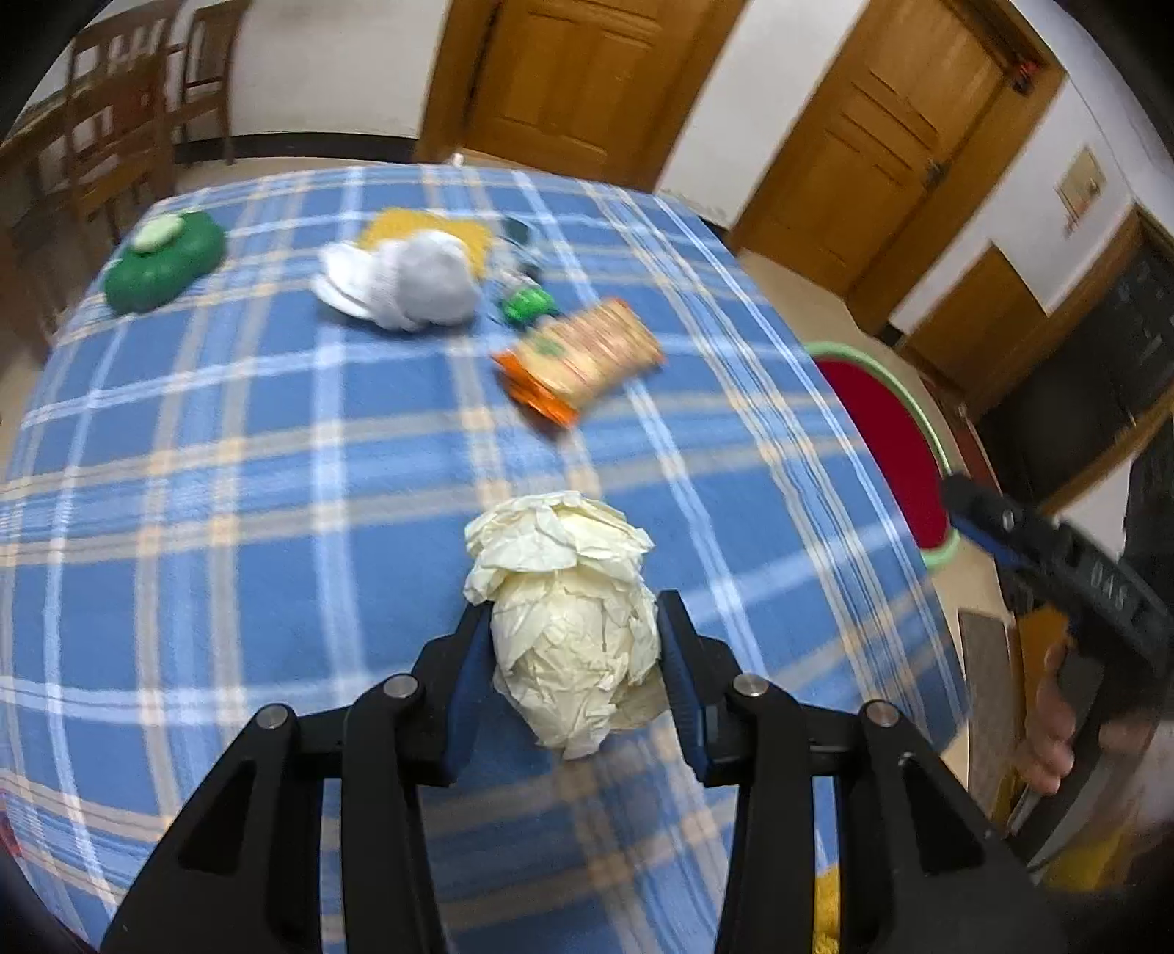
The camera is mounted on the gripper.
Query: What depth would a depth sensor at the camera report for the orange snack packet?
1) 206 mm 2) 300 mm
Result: 1)
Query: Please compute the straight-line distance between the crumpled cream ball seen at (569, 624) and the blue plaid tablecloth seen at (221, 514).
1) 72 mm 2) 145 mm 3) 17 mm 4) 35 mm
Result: 2)
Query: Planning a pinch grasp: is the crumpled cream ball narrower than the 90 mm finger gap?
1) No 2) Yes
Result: 2)
